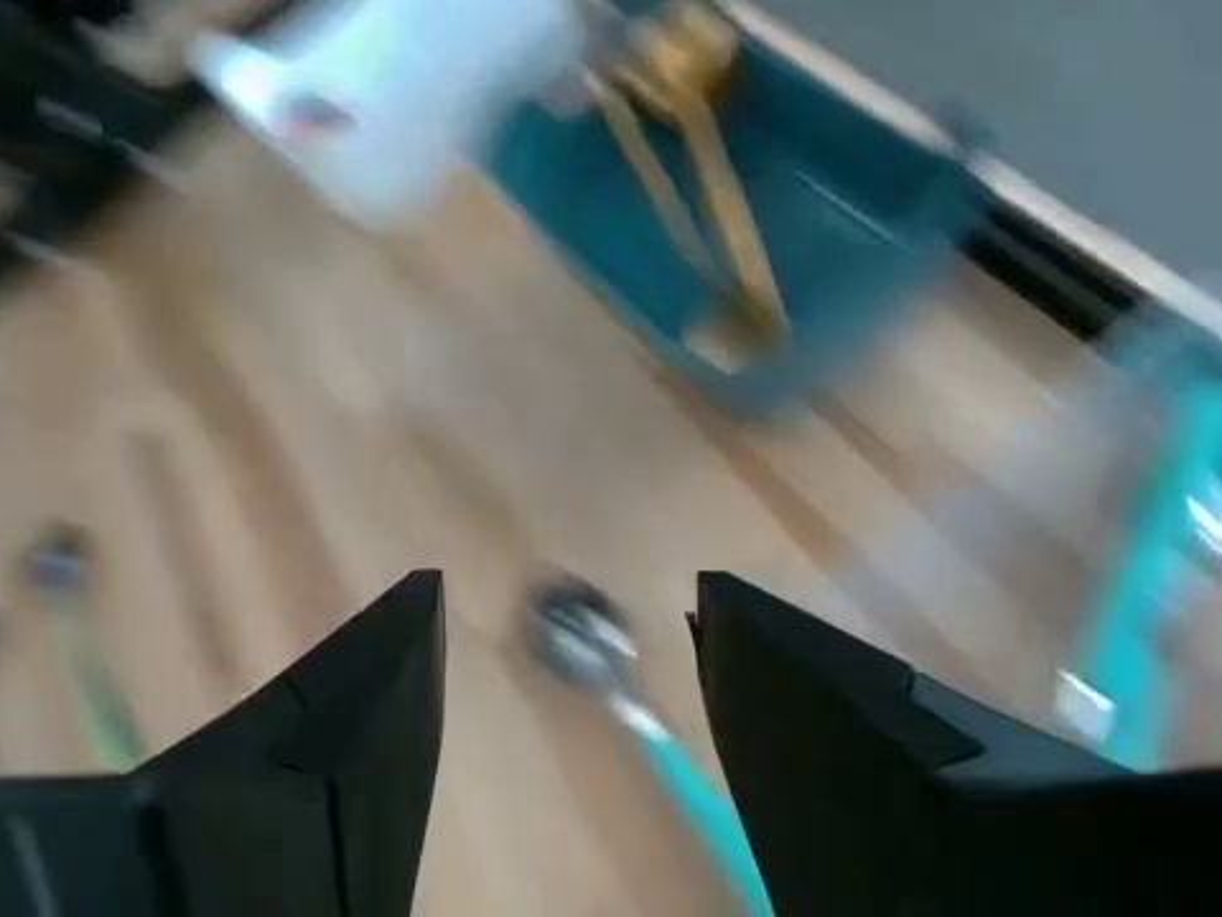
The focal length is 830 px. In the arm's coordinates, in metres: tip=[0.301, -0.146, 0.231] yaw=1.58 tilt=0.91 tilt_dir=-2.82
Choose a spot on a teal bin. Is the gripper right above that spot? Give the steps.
Teal bin: pixel (869, 199)
Spot straight below the gripper: (768, 794)
Gap right in the image ≈ 0.082 m
Gap up in the image ≈ 0.249 m
Image right, in the arm's axes = (cos(yaw), sin(yaw)) = (cos(1.58), sin(1.58)) = (-0.009, 1.000)
Image up, in the arm's axes = (-sin(yaw), cos(yaw)) = (-1.000, -0.009)
Move = gap right · image right + gap up · image up = 0.082 · (-0.009, 1.000) + 0.249 · (-1.000, -0.009) = (-0.250, 0.080) m
Target = tip + move = (0.301, -0.146) + (-0.250, 0.080) = (0.051, -0.066) m
Length of the move = √((-0.250)² + 0.080²) = 0.262 m
Lined up (within 0.02 m)? 0.262 ≥ 0.02, so no
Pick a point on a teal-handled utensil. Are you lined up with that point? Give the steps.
Teal-handled utensil: pixel (579, 640)
Spot straight below the gripper: (768, 794)
Gap right in the image ≈ -0.069 m
Gap up in the image ≈ 0.064 m
Image right, in the arm's axes = (cos(yaw), sin(yaw)) = (cos(1.58), sin(1.58)) = (-0.009, 1.000)
Image up, in the arm's axes = (-sin(yaw), cos(yaw)) = (-1.000, -0.009)
Move = gap right · image right + gap up · image up = -0.069 · (-0.009, 1.000) + 0.064 · (-1.000, -0.009) = (-0.063, -0.070) m
Target = tip + move = (0.301, -0.146) + (-0.063, -0.070) = (0.238, -0.216) m
Length of the move = √((-0.063)² + (-0.070)²) = 0.094 m
Lined up (within 0.02 m)? 0.094 ≥ 0.02, so no
